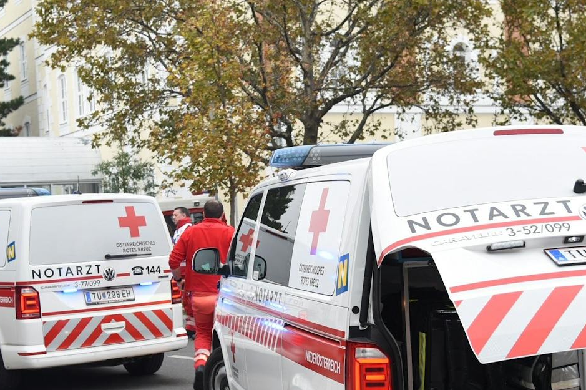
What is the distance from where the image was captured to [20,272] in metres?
10.2

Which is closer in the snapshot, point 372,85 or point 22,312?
point 22,312

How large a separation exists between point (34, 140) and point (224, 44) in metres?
16.1

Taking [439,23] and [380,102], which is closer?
[439,23]

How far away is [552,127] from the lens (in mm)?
5225

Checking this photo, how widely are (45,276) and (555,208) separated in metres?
6.72

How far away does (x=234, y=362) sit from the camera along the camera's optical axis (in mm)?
7389

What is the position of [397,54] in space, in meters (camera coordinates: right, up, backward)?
(2.60, 3.48, -25.93)

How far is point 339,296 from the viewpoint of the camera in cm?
497

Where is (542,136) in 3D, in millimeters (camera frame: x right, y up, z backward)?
(1239, 290, -5183)

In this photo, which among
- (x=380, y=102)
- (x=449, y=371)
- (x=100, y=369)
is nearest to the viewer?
(x=449, y=371)

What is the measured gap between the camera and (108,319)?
10612 mm

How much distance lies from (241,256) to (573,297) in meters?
3.53

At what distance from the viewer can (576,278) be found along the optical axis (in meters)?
4.41

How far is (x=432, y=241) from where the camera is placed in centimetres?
445

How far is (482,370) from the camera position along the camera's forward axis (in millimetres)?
5312

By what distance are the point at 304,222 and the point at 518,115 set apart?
24.0m

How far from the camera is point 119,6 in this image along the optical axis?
88.1ft

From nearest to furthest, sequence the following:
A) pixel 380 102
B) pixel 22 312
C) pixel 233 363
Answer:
pixel 233 363 < pixel 22 312 < pixel 380 102

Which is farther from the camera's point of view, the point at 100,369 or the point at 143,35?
the point at 143,35

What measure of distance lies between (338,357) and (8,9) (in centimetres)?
5964

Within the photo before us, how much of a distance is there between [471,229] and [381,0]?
906 inches

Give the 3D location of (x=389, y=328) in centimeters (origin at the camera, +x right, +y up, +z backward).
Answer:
(49, -68, -524)
